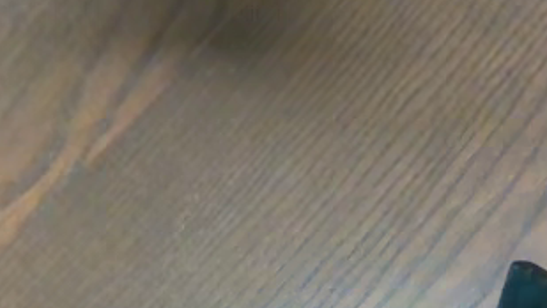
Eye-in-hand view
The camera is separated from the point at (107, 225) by 28.0cm.
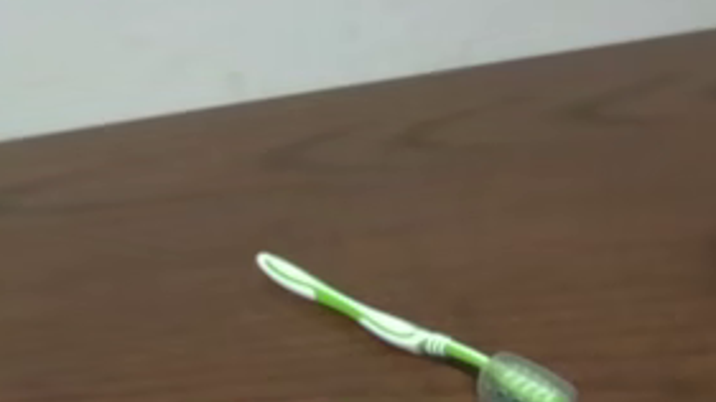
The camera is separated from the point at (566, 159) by 48.7cm.
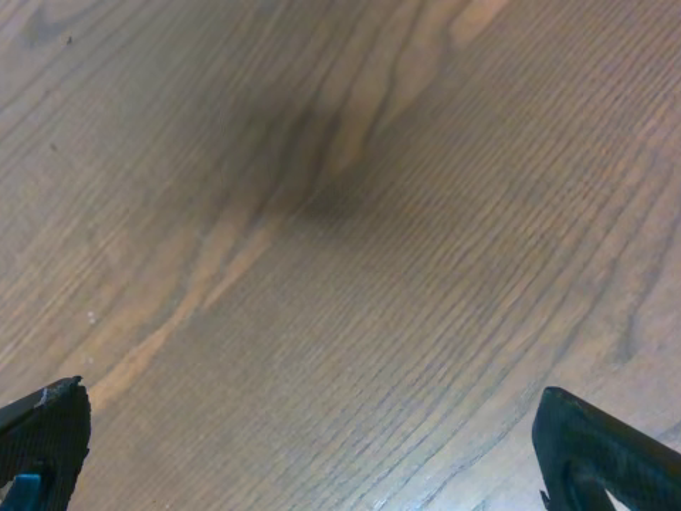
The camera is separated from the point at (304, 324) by 27.2cm.
